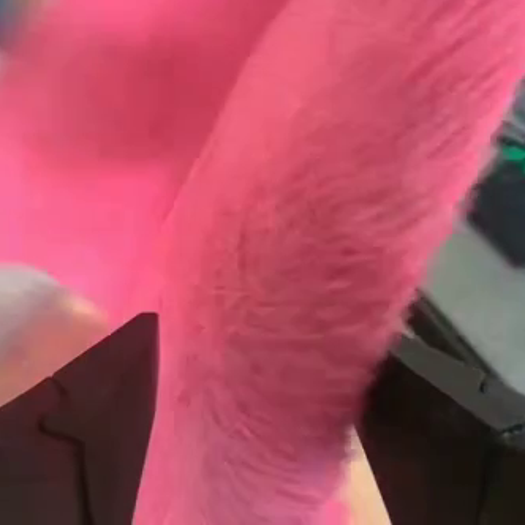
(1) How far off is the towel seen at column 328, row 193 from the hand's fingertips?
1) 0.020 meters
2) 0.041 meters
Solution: 2
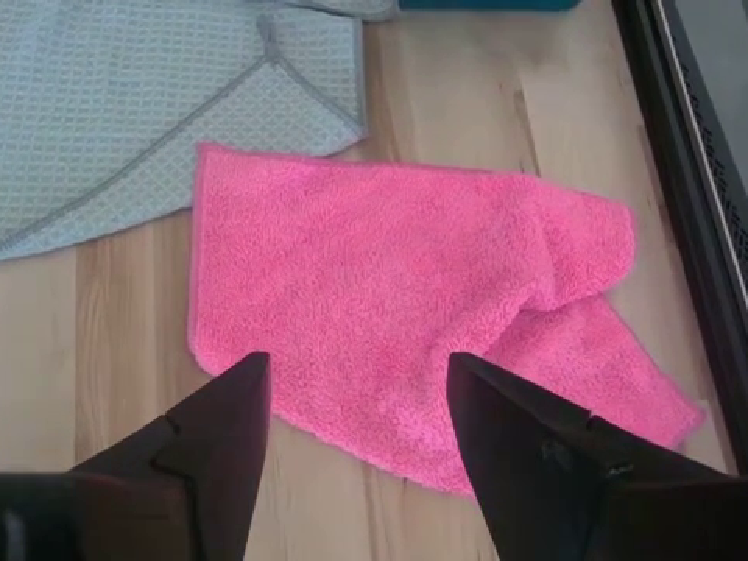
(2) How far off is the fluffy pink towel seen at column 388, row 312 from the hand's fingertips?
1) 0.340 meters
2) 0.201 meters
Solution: 2
